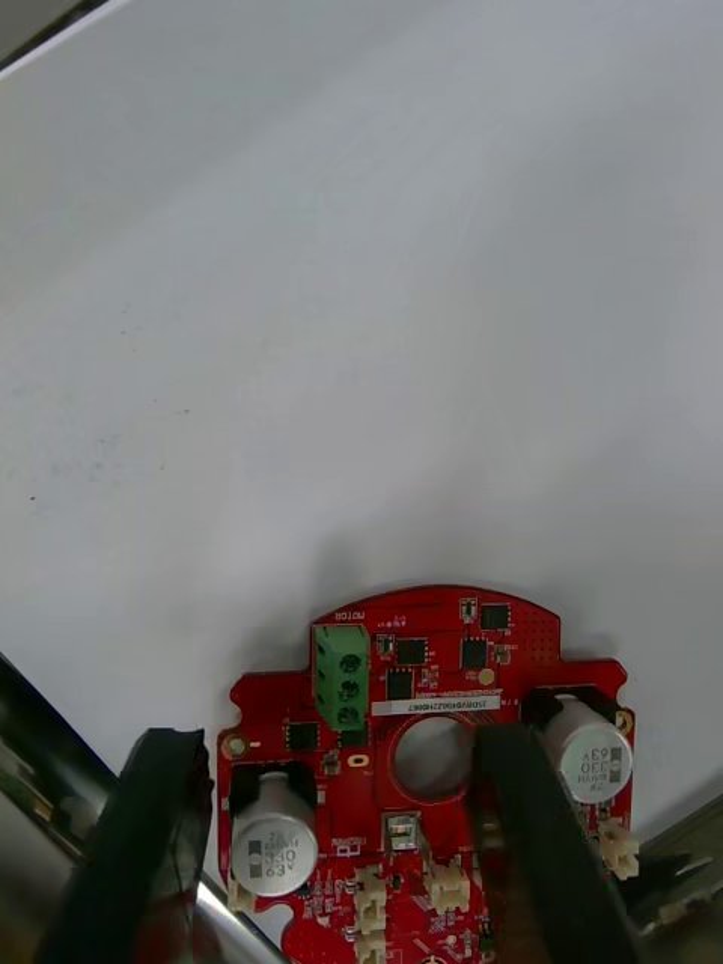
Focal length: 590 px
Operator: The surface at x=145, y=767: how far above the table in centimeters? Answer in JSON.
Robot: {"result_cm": 3.1}
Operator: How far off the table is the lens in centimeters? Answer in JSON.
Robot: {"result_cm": 11.2}
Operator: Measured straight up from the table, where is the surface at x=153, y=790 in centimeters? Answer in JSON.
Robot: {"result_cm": 3.6}
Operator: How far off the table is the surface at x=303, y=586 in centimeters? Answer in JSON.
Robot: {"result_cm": 0.0}
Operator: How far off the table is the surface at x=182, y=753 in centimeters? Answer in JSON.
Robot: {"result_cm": 2.9}
